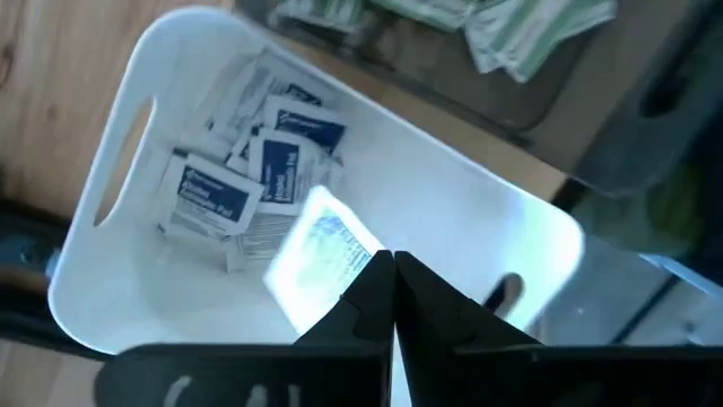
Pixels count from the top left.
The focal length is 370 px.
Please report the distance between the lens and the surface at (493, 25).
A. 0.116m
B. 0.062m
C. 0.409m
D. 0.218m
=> D
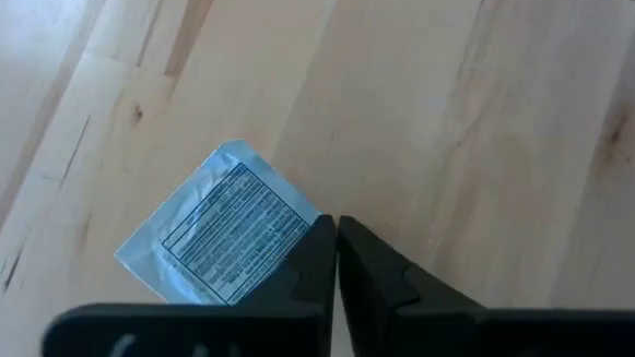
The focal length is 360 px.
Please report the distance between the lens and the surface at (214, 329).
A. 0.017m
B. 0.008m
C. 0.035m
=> C
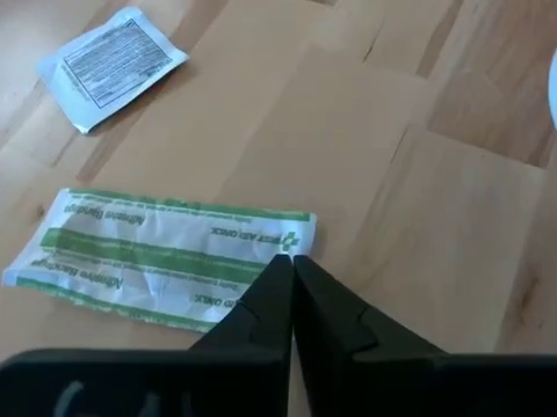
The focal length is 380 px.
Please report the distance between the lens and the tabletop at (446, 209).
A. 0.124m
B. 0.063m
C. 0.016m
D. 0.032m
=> A
